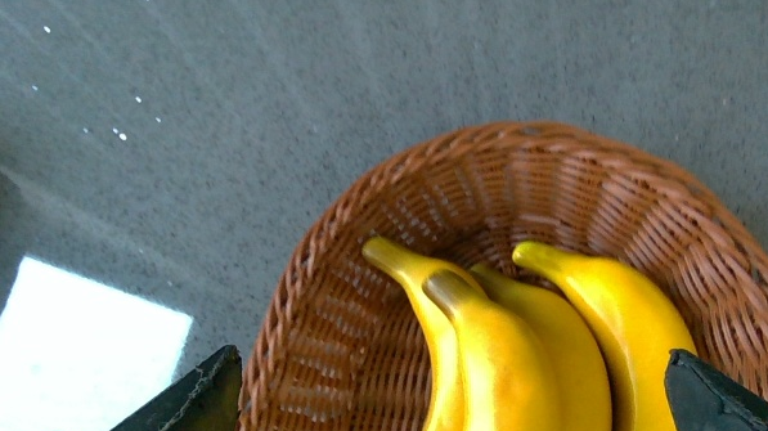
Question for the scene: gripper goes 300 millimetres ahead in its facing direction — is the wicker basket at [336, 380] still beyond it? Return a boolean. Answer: false
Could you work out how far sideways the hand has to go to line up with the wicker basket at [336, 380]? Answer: left: 5.0 centimetres
